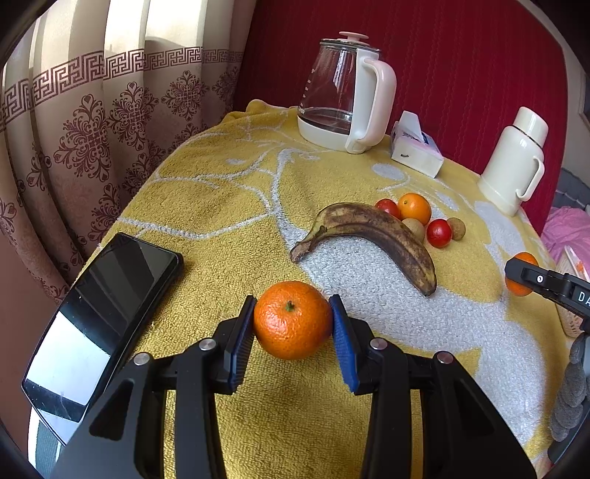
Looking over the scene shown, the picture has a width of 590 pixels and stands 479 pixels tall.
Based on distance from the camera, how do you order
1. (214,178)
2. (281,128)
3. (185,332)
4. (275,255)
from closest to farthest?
(185,332), (275,255), (214,178), (281,128)

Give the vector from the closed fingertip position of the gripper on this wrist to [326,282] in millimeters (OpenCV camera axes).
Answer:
(24, -7, 30)

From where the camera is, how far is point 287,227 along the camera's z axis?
0.193 metres

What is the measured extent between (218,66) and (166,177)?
62.3 centimetres

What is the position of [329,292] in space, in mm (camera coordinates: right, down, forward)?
(26, 35, 155)

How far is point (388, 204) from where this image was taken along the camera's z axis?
0.207 meters

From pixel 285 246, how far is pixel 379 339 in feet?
0.374

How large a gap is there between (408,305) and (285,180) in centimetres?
16.8

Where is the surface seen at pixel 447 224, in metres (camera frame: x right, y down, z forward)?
(0.160, -0.019, 0.196)

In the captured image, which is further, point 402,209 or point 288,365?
point 402,209

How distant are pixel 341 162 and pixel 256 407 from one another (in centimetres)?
29.5

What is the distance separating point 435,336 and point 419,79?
93.9 cm

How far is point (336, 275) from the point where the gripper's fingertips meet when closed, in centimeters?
5.0

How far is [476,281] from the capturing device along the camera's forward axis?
179 millimetres

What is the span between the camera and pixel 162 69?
1.230 feet

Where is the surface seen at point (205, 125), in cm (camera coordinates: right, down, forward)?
(-29.6, -40.0, 65.8)

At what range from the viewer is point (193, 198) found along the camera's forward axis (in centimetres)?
20.2

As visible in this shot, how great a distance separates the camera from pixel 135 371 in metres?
0.054

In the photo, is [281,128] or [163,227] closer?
[163,227]

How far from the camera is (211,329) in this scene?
12.1cm

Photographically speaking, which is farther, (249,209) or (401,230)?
(249,209)

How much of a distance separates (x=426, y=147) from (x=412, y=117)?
4.06 inches

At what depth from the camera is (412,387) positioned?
60 mm

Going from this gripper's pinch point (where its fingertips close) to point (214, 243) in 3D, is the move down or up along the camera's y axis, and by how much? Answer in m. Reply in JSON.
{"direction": "up", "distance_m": 0.035}

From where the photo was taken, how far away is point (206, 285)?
14.1 centimetres

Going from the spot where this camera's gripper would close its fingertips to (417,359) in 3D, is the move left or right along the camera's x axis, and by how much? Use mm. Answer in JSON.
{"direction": "right", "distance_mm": 48}

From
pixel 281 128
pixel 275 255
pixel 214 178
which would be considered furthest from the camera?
pixel 281 128
